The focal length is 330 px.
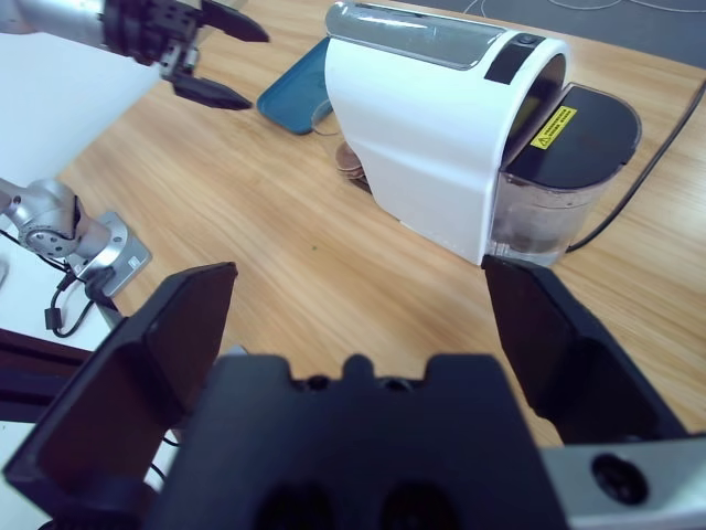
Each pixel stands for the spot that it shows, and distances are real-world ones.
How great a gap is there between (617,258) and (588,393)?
37.2 centimetres

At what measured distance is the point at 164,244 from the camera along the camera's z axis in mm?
565

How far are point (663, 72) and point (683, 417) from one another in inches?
18.11

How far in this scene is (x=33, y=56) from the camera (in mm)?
656

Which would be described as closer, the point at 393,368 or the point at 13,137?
the point at 393,368

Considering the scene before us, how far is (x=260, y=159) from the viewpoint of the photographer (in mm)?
587

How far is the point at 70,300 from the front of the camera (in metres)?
0.57

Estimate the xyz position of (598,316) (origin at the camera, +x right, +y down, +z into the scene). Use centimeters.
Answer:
(24.9, 3.8, 34.3)

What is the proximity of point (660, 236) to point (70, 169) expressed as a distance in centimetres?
112.0

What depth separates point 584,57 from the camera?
19.05 inches

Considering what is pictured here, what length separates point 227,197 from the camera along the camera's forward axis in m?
0.57

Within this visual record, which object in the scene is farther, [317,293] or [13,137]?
[13,137]

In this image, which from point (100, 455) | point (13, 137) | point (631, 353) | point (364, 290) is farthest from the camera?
point (13, 137)

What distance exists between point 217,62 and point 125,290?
0.58 m

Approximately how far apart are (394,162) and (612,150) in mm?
184

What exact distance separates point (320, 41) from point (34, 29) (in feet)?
1.66

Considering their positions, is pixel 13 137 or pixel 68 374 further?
pixel 13 137

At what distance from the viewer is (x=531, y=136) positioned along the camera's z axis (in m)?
0.26

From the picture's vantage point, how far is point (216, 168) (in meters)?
0.61

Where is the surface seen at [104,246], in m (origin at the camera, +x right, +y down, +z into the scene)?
(-0.438, -0.057, 0.554)

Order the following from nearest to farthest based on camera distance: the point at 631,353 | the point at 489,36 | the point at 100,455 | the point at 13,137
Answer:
the point at 100,455 < the point at 489,36 < the point at 631,353 < the point at 13,137

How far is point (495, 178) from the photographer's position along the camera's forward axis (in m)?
0.26

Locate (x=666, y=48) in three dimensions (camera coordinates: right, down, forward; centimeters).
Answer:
(133.7, -101.6, 135.7)
